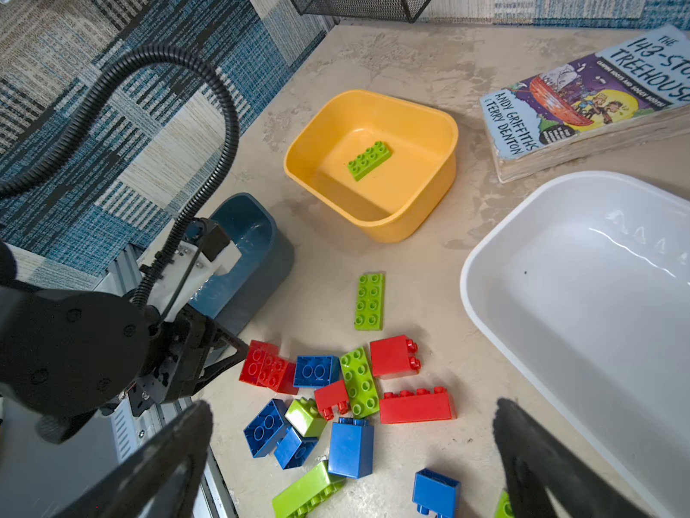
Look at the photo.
If the gripper must move away from the red lego at 422,407, should it shift right or left in this view?
A: left
B: right
A

Someone ordered these by distance from the lens, farthest first: the small lime-green lego at 371,159, then the lime green brick at 362,393. Is that correct or wrong?
A: wrong
B: correct
B

Would it be a mistake to say the small lime-green lego at 371,159 is farther from the camera than the lime green brick at 362,393?
A: no
B: yes
A

